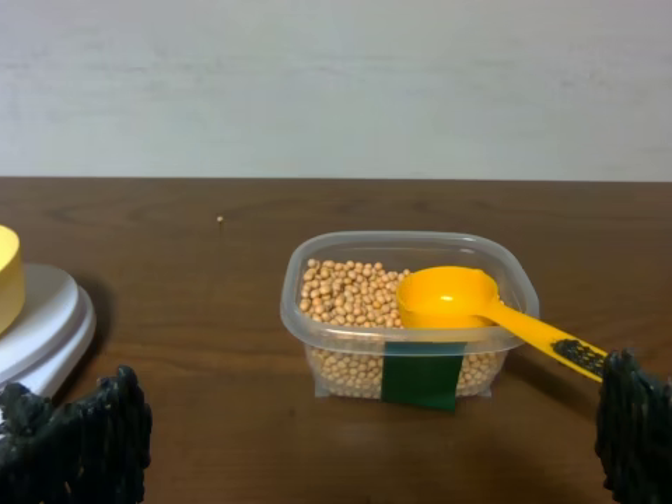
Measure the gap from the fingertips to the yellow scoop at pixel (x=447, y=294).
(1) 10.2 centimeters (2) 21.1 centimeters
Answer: 2
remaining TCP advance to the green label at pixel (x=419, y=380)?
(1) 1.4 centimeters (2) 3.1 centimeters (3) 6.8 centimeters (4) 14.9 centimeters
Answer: 4
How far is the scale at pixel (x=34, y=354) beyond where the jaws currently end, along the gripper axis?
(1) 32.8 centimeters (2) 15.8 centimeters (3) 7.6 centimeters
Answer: 2
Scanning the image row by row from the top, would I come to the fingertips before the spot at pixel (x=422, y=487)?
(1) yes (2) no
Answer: 1
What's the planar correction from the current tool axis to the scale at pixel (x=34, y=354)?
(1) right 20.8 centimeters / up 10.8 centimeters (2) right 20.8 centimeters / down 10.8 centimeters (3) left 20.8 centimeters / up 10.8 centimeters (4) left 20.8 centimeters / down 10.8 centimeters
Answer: 4
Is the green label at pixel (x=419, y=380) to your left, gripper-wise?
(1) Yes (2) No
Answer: 2
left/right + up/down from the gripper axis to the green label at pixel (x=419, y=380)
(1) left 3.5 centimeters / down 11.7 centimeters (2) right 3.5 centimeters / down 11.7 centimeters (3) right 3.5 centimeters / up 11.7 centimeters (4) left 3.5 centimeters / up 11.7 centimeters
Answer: 2
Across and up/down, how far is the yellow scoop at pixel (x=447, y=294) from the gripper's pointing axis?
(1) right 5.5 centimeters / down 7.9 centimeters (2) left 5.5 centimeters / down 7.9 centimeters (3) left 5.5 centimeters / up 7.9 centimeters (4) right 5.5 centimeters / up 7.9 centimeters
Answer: 1
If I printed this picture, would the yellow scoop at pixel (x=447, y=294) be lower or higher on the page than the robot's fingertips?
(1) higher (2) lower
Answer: 1
